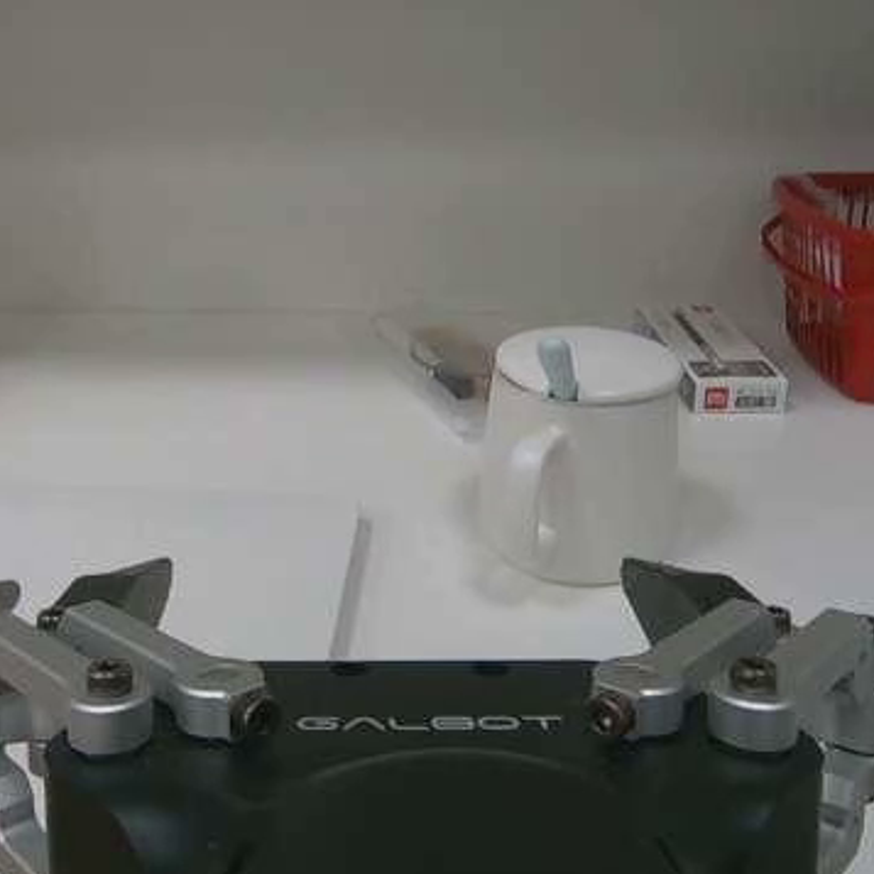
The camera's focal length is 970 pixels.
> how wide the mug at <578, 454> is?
About 9.1cm.
